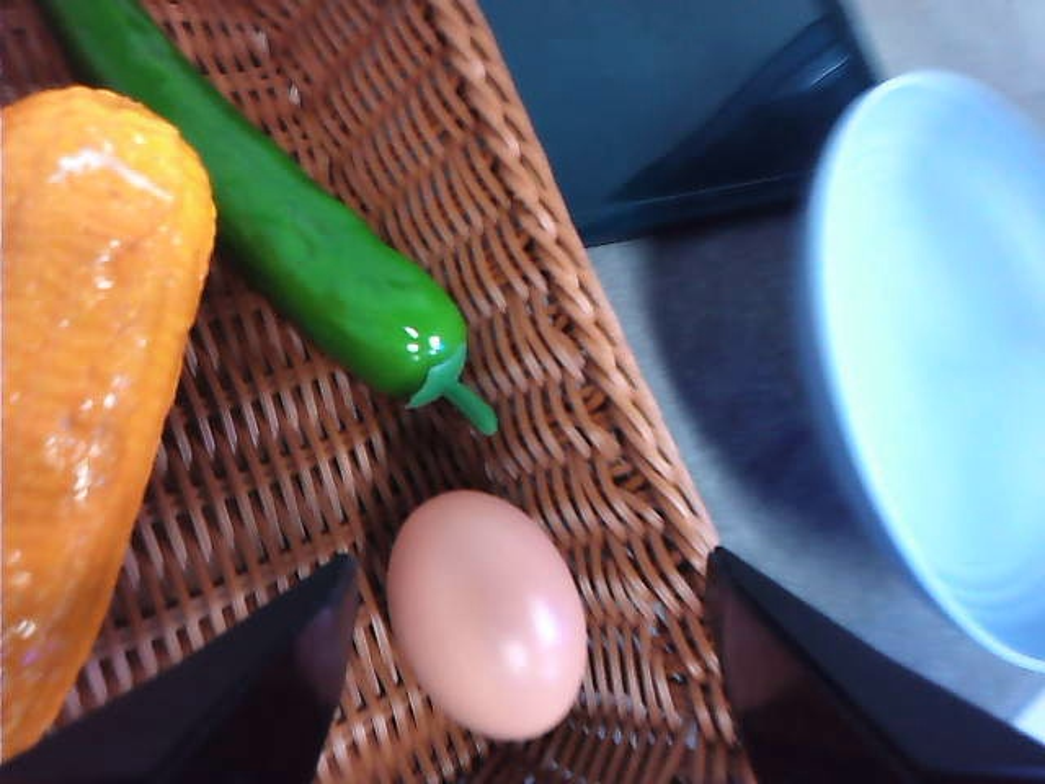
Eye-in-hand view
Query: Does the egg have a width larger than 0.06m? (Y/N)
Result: N
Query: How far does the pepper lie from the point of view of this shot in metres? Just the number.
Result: 0.176
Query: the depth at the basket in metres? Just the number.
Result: 0.193
